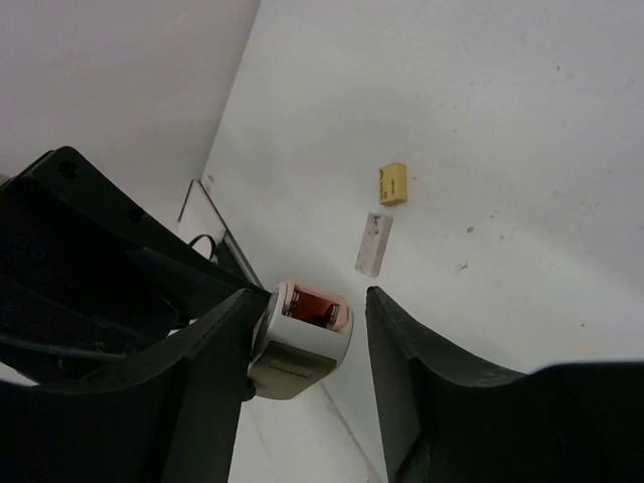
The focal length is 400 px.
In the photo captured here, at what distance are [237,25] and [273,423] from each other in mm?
597

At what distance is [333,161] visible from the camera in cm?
41.7

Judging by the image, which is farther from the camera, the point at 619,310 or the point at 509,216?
the point at 509,216

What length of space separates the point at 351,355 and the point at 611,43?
291 mm

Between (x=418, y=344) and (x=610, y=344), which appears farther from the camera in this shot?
(x=610, y=344)

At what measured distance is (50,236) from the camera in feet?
0.550

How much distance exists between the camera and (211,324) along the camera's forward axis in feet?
0.345

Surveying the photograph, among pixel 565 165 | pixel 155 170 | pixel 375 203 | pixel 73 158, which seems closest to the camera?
pixel 73 158

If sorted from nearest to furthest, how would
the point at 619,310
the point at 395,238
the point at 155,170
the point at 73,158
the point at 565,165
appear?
the point at 73,158 < the point at 619,310 < the point at 565,165 < the point at 395,238 < the point at 155,170

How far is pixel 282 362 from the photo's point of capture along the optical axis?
140 millimetres

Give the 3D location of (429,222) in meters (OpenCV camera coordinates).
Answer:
(0.082, -0.017, 0.310)

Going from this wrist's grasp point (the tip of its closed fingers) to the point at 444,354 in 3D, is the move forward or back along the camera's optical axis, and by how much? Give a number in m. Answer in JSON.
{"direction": "back", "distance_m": 0.066}

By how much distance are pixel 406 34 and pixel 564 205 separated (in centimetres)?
21.7

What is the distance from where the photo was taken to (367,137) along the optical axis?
0.379 metres

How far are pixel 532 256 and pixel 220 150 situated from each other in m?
0.549

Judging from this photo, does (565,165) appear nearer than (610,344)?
No

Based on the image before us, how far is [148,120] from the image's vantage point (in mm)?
661

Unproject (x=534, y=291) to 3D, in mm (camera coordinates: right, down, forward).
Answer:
(129, 29, 241)

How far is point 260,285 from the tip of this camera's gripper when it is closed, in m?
0.368

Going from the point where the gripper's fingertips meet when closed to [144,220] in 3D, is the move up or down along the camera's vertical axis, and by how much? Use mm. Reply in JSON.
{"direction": "up", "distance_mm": 30}

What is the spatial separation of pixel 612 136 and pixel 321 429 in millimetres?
332

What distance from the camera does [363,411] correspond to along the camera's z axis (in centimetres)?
34.1

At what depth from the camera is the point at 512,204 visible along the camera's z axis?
10.17 inches

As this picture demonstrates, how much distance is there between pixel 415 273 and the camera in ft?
1.035

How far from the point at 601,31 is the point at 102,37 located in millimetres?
624

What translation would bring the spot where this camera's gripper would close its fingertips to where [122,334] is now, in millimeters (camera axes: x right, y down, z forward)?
(-72, 15, 2)

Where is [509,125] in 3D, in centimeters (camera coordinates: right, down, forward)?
(12.5, -8.0, 26.6)
